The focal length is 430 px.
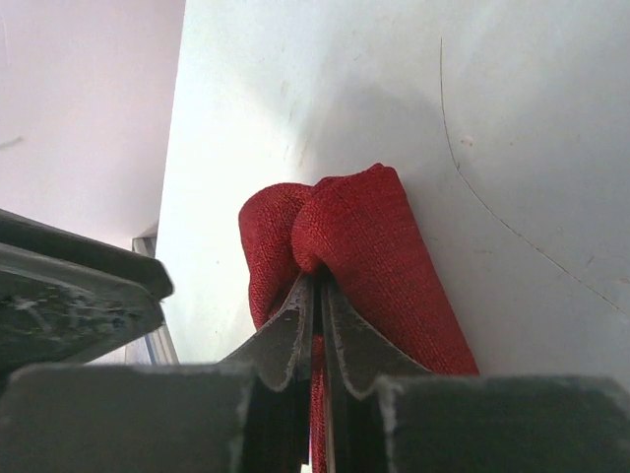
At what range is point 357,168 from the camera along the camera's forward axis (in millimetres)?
149

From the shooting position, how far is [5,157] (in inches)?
14.90

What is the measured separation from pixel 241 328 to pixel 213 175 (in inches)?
3.79

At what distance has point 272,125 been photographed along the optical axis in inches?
7.80

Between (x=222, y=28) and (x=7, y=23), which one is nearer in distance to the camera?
(x=222, y=28)

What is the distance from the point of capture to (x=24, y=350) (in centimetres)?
11.0

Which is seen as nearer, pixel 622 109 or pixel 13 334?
pixel 622 109

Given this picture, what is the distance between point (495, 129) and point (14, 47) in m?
0.374

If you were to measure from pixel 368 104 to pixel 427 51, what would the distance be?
2.8cm

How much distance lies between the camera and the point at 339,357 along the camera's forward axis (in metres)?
0.080

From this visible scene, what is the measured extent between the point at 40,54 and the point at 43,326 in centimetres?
31.8

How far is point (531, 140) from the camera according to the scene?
0.096 metres

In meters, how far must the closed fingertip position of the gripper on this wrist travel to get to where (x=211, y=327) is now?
0.174

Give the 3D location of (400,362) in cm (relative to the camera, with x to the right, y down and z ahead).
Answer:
(1.6, 2.3, 7.9)

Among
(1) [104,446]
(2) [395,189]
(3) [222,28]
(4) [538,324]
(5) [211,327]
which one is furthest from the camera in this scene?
(5) [211,327]

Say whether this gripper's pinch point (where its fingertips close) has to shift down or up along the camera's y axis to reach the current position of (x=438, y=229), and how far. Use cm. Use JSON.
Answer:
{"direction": "up", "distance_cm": 1.9}

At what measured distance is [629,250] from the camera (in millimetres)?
81

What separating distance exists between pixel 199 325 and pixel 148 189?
210 millimetres

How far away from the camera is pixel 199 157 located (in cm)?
28.7

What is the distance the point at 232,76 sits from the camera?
233 millimetres

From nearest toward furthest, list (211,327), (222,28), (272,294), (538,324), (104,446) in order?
(104,446), (538,324), (272,294), (222,28), (211,327)

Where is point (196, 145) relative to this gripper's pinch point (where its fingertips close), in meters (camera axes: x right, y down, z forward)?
(-0.082, -0.079, 0.141)

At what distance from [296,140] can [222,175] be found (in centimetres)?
8.8

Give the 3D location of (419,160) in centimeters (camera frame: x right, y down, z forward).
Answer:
(3.1, -2.2, 12.4)

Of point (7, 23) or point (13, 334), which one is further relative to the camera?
point (7, 23)

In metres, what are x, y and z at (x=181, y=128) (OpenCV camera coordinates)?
(-0.099, -0.080, 0.316)

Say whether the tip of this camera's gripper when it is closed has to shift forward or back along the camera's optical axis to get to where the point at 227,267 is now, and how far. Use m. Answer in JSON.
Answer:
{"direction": "forward", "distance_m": 0.111}
